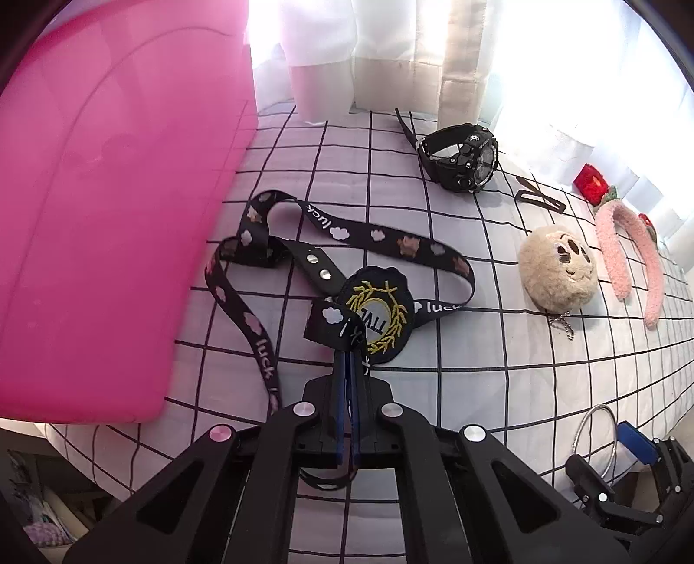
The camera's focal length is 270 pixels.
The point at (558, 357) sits 144 mm from the camera.
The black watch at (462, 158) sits 169 mm from the camera.
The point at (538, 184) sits 221 mm from the camera.
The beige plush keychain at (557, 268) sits 129 mm from the camera.
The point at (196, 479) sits 50 mm from the camera.
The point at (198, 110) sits 118 mm from the camera.
